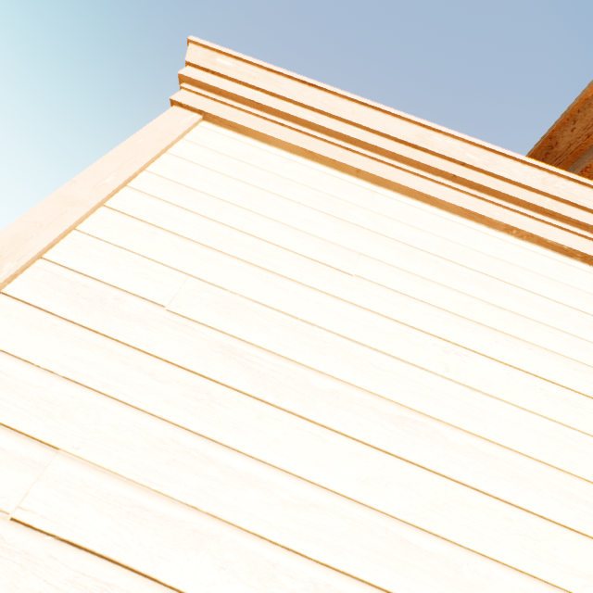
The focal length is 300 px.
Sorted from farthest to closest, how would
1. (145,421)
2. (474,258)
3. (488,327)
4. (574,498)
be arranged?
(474,258), (488,327), (574,498), (145,421)

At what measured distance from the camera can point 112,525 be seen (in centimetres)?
75

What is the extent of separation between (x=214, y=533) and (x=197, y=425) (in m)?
0.27

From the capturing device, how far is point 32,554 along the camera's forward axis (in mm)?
699

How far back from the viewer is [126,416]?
0.88 metres

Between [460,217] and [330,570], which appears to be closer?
[330,570]

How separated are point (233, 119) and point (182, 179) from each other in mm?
554

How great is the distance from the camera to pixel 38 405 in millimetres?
859

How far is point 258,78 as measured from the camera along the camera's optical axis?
72.9 inches

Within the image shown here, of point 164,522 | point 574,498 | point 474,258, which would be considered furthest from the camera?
point 474,258

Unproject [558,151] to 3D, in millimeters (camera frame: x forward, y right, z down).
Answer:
(2277, 2010, -1114)

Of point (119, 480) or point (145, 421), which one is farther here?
point (145, 421)

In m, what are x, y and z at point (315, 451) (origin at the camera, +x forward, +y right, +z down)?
(0.92, 0.06, 0.48)

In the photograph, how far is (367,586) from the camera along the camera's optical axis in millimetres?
772

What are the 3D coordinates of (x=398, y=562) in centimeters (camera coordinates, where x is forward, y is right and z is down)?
(81, 28, 73)

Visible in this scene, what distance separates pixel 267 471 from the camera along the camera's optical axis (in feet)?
2.85

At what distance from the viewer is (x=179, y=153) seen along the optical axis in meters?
1.57

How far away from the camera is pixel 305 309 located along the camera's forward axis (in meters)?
1.19

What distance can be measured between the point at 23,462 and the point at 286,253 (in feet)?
3.53

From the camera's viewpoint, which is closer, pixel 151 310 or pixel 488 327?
pixel 151 310

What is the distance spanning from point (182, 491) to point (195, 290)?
66cm

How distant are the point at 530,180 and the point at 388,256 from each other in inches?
44.4

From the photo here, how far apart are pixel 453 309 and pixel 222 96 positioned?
1793 mm
